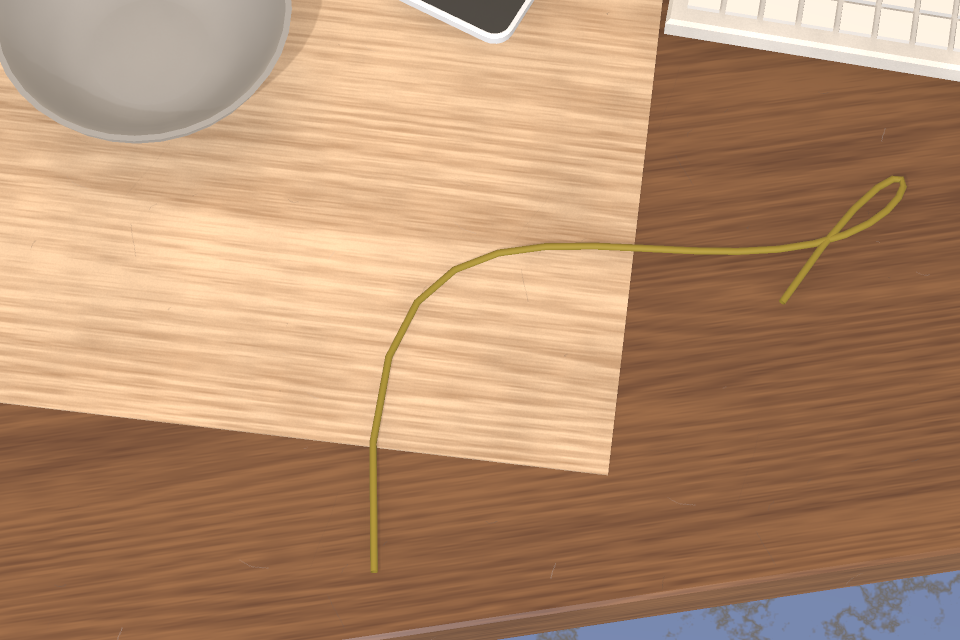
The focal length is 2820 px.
Prompt: Depth of the spot at 726,12 from the viewer (m)? Leave out the unit.
Response: 1.40

Prompt: How far is the spot at 518,49 from where the picture was taken (m)? Leave out the unit.
Response: 1.41

Prompt: Looking at this photo, what's the depth of the spot at 884,53 (m)? Leave out the unit.
Response: 1.39

Prompt: The spot at 474,220 is how far from the spot at 78,126 (m)? Leave out the unit.
Response: 0.20

Prompt: How far are the spot at 884,53 and the spot at 213,112 from each other (m)? Leave out the unit.
Response: 0.33

Prompt: 0.6 m — is the spot at 474,220 closer than that to the camera? Reply YES or NO.
Response: NO.

